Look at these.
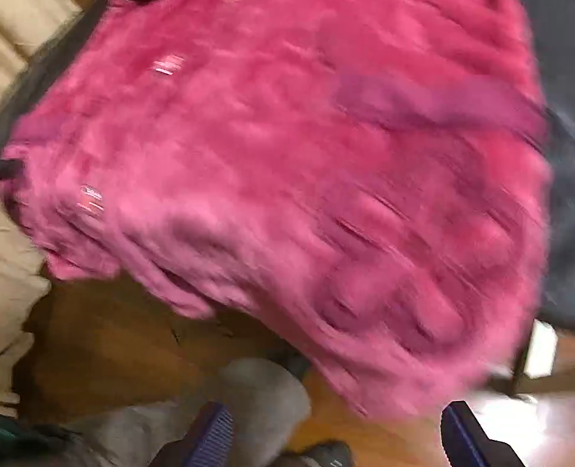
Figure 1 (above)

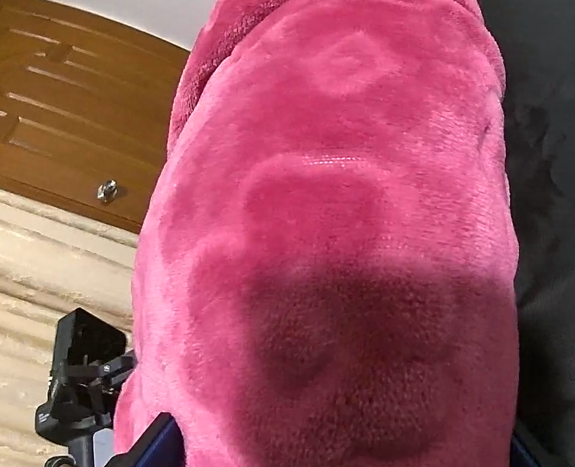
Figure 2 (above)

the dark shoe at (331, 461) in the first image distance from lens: 23 inches
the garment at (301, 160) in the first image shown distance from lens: 6 inches
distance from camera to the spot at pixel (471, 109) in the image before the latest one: 5 inches
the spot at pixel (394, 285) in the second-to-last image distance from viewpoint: 5 inches
